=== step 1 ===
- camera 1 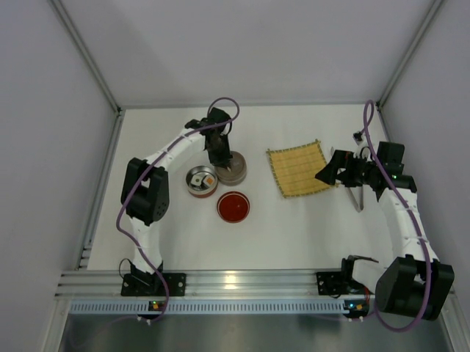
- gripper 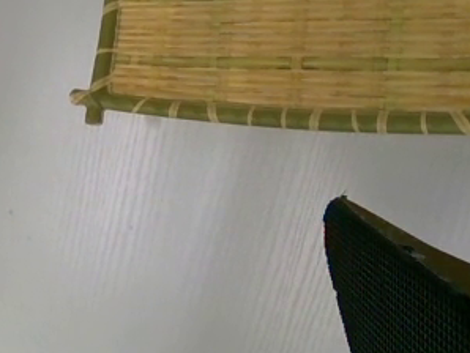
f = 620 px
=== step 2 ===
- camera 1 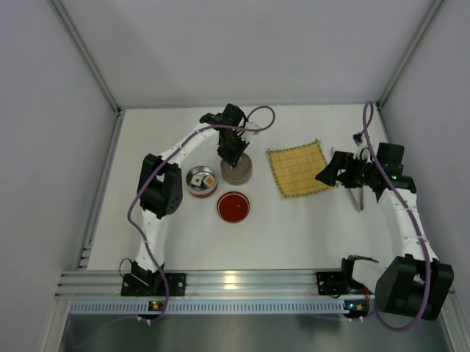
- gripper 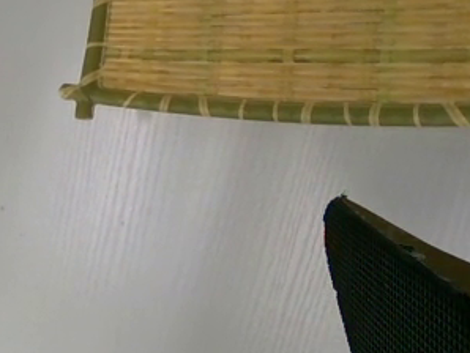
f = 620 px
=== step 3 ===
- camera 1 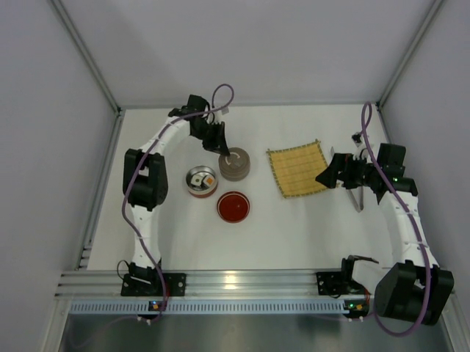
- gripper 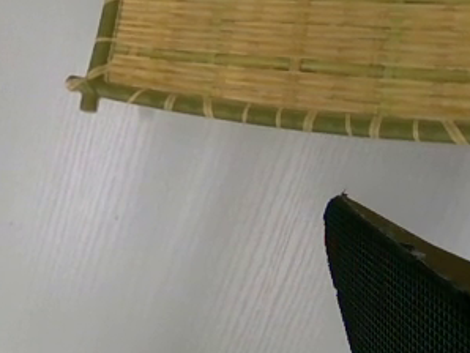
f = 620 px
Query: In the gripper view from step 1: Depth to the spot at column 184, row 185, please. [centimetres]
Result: 32.3 centimeters
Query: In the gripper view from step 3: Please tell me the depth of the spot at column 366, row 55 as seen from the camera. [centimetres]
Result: 28.3 centimeters
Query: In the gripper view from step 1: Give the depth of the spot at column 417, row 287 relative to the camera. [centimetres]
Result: 10.9 centimeters
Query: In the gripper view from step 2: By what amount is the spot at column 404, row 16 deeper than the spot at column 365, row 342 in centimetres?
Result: 13.0 centimeters
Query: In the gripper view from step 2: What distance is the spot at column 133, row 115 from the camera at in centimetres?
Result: 32.6 centimeters
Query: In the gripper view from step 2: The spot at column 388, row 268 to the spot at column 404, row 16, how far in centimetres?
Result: 17.1 centimeters
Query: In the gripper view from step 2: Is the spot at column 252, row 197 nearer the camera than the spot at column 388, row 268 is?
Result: Nope
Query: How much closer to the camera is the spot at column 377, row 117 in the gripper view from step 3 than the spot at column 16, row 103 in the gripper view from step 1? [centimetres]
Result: 8.6 centimeters
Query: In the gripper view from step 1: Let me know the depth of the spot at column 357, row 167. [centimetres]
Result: 28.8 centimeters
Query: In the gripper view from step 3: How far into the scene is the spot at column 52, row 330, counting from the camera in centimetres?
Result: 35.4 centimeters
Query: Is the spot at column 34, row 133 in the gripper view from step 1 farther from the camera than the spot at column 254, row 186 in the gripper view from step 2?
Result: Yep
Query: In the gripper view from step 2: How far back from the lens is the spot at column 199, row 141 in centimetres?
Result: 31.2 centimeters
